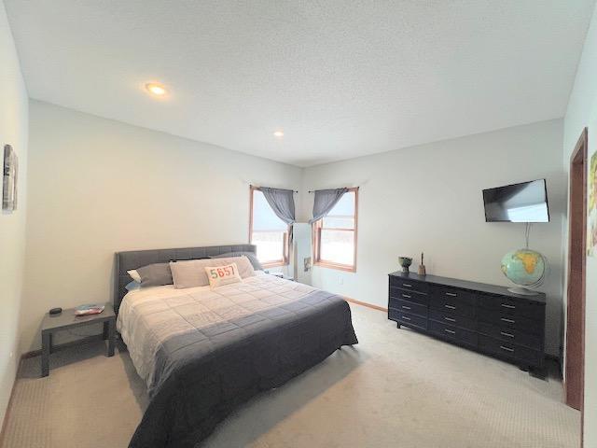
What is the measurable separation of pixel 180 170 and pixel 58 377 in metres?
2.56

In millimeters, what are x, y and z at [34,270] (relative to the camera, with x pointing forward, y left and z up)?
(2523, 2707, -474)

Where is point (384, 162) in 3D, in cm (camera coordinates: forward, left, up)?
(402, -141, 100)

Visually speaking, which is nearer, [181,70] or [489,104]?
[181,70]

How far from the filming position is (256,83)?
6.85 feet

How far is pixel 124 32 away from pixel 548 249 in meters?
4.27

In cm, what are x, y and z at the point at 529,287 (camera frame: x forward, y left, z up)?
(269, -253, -69)

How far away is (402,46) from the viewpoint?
161 centimetres

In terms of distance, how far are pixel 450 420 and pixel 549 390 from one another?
115cm

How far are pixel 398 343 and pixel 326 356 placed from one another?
1.05 m

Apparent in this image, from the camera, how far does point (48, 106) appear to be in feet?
8.44

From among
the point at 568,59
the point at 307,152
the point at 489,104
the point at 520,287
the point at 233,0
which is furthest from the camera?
the point at 307,152

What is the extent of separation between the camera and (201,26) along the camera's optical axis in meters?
1.51

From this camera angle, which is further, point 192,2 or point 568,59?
point 568,59

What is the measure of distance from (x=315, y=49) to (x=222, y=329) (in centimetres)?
216

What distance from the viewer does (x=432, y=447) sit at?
5.25 feet

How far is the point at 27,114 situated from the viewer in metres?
2.38

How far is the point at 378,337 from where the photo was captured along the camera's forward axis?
3.13m

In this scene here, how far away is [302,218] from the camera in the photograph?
523cm

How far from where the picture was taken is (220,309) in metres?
2.33

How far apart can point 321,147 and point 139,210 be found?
2692mm

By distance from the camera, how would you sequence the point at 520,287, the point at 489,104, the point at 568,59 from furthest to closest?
the point at 520,287, the point at 489,104, the point at 568,59

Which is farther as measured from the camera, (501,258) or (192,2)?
(501,258)
